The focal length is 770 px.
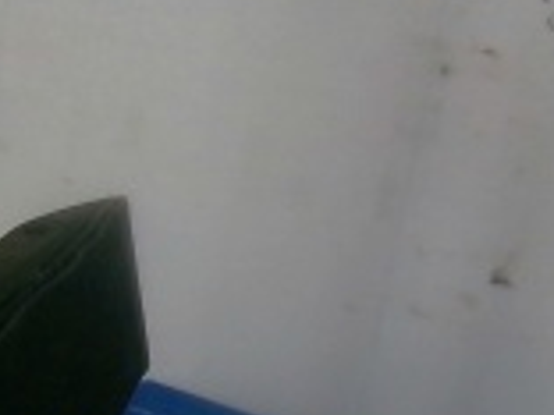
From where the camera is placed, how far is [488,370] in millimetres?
268

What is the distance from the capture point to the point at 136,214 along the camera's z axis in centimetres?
31.9

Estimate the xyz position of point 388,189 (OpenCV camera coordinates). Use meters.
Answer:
(0.041, -0.006, 0.276)

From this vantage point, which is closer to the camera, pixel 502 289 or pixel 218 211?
pixel 502 289

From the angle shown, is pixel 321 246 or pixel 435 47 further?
pixel 321 246

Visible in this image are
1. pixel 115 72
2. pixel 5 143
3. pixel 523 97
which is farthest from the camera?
pixel 5 143

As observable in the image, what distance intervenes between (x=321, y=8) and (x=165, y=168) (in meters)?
0.087

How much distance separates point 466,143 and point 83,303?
0.197 meters

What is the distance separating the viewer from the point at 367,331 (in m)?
0.285

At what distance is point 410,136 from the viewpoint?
0.270m

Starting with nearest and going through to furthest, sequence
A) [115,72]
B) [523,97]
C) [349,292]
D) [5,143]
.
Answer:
[523,97] < [349,292] < [115,72] < [5,143]

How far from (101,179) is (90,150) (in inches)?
0.48

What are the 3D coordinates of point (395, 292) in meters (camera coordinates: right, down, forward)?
(0.044, 0.031, 0.279)

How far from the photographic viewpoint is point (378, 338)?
28.3 centimetres

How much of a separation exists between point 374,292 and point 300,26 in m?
0.101

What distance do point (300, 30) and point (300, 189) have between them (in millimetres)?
58

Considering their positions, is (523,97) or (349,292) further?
(349,292)

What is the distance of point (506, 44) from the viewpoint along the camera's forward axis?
0.831 feet

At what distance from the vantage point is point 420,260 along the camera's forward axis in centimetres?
27.4

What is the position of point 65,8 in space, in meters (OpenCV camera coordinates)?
(-0.081, -0.078, 0.321)

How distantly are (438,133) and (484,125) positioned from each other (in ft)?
0.054

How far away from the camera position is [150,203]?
315 mm

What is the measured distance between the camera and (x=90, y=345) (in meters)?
0.090
